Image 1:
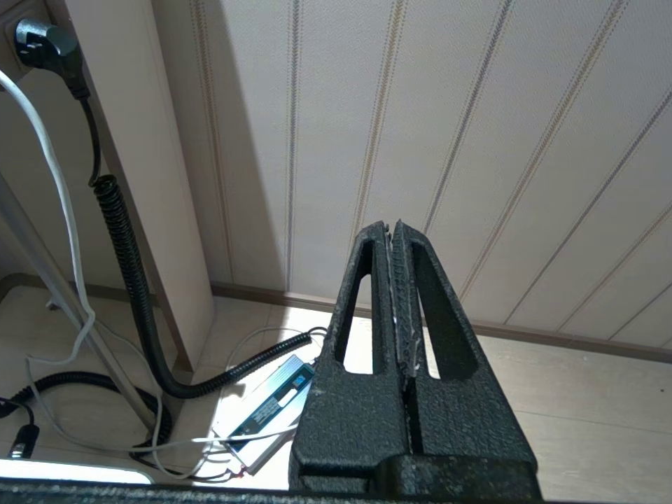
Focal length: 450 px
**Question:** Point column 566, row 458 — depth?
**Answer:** 85.4 centimetres

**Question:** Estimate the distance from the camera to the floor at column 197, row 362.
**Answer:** 94.2 centimetres

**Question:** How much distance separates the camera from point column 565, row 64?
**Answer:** 52.3 centimetres

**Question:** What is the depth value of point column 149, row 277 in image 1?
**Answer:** 66.6 centimetres

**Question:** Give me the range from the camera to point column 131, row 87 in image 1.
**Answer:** 50.4 centimetres

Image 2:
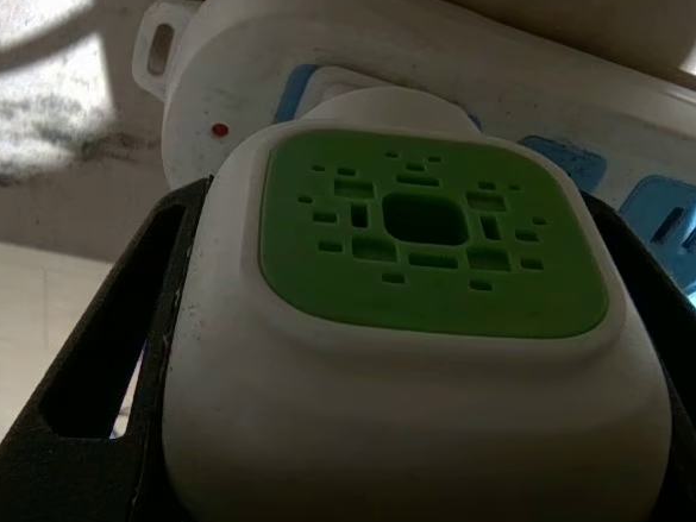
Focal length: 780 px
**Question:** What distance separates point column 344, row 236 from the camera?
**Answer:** 8.1 centimetres

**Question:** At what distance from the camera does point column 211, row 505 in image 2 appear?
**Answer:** 7.3 centimetres

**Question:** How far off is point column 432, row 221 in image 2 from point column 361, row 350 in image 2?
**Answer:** 2.2 centimetres

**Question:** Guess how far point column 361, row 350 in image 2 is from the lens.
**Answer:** 7.2 centimetres

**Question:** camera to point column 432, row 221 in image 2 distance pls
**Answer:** 8.7 centimetres

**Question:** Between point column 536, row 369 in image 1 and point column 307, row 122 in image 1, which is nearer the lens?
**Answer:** point column 307, row 122 in image 1

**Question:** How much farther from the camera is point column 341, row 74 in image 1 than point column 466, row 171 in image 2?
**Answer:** 50.7 centimetres

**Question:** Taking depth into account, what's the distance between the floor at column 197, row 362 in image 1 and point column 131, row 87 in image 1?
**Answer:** 60.7 centimetres

